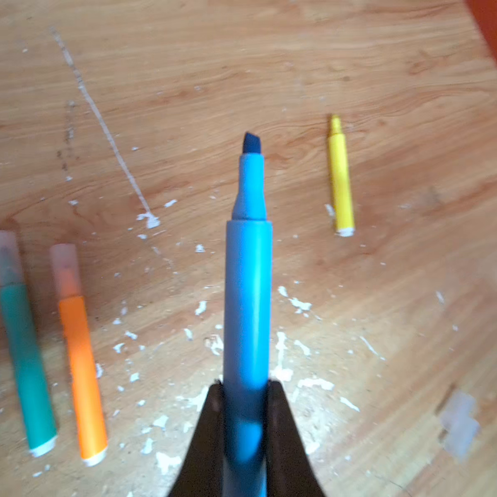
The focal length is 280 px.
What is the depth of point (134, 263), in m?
0.215
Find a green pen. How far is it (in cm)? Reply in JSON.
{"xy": [3, 247], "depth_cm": 18.4}
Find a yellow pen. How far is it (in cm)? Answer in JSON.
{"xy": [339, 168], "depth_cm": 27.7}
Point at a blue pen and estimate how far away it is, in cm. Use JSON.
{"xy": [248, 228], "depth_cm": 8.4}
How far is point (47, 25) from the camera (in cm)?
23.4
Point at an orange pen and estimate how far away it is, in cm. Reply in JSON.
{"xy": [91, 428], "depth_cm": 17.7}
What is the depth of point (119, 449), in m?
0.189
